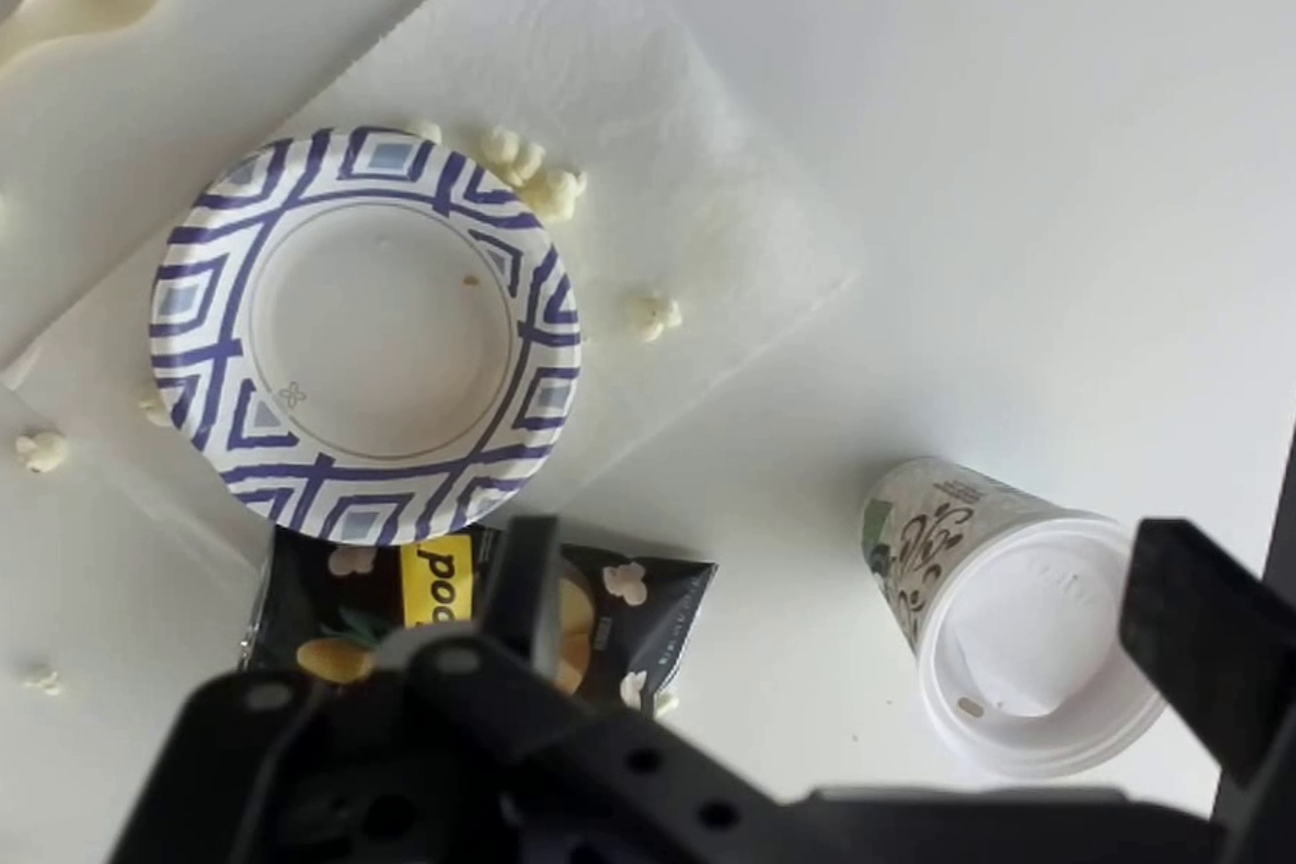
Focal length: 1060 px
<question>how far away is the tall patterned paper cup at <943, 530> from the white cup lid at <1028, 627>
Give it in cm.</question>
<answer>That's roughly 4.2 centimetres.</answer>
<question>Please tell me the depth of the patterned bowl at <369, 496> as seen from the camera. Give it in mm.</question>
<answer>It's 403 millimetres away.</answer>
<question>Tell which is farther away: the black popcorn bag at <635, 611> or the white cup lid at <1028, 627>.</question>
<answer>It would be the black popcorn bag.</answer>
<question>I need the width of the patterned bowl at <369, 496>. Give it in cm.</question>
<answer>Something like 14.6 centimetres.</answer>
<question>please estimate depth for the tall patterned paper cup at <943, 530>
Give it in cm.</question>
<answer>Around 37.2 centimetres.</answer>
